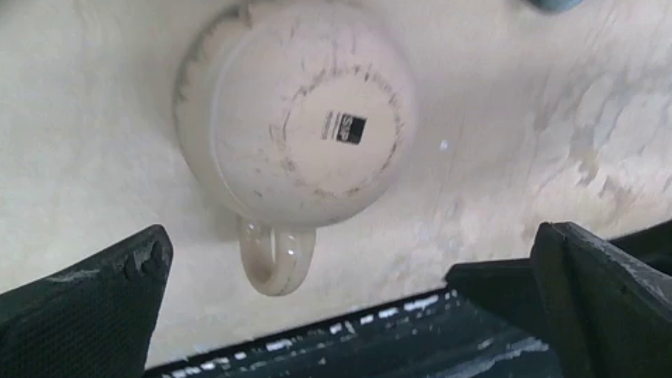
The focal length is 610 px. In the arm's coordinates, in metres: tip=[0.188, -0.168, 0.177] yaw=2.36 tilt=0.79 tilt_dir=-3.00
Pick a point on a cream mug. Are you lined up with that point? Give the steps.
Cream mug: pixel (293, 85)
Where the gripper would land, going straight down: (255, 159)
Offset right in the image ≈ 0.014 m
Offset up in the image ≈ 0.025 m
Image right, in the arm's axes = (cos(yaw), sin(yaw)) = (cos(2.36), sin(2.36)) = (-0.710, 0.704)
Image up, in the arm's axes = (-sin(yaw), cos(yaw)) = (-0.704, -0.710)
Move = offset right * image right + offset up * image up = 0.014 * (-0.710, 0.704) + 0.025 * (-0.704, -0.710) = (-0.028, -0.008) m
Target = tip + move = (0.188, -0.168) + (-0.028, -0.008) = (0.160, -0.176) m
Distance to move = sqrt((-0.028)^2 + (-0.008)^2) = 0.029 m
Lined up (within 0.02 m)? 0.029 >= 0.02, so no
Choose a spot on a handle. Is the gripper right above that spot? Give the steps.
Handle: pixel (276, 251)
Where the gripper would land, going straight down: (255, 159)
Offset right in the image ≈ 0.017 m
Offset up in the image ≈ -0.051 m
Image right, in the arm's axes = (cos(yaw), sin(yaw)) = (cos(2.36), sin(2.36)) = (-0.710, 0.704)
Image up, in the arm's axes = (-sin(yaw), cos(yaw)) = (-0.704, -0.710)
Move = offset right * image right + offset up * image up = 0.017 * (-0.710, 0.704) + (-0.051) * (-0.704, -0.710) = (0.024, 0.048) m
Target = tip + move = (0.188, -0.168) + (0.024, 0.048) = (0.212, -0.120) m
Distance to move = sqrt(0.024^2 + 0.048^2) = 0.054 m
Lined up (within 0.02 m)? 0.054 >= 0.02, so no
